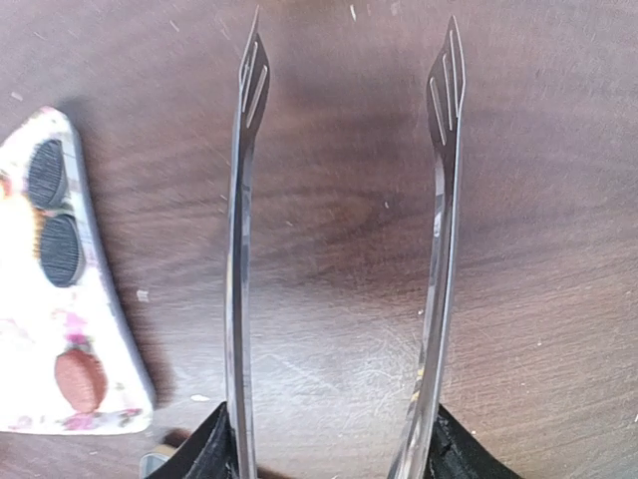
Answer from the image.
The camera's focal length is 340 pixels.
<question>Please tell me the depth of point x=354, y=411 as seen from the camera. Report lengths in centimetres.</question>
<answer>Roughly 16.7 centimetres from the viewpoint.</answer>
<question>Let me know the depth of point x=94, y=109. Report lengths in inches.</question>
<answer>Its depth is about 6.7 inches.</answer>
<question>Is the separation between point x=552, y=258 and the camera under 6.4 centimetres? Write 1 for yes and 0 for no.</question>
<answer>0</answer>
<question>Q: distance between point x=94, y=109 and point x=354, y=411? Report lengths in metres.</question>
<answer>The distance is about 0.240 metres.</answer>
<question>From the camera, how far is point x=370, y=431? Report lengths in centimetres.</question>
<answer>Depth: 16.6 centimetres.</answer>
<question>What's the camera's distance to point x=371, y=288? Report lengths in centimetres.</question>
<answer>Point x=371, y=288 sits about 16.3 centimetres away.</answer>
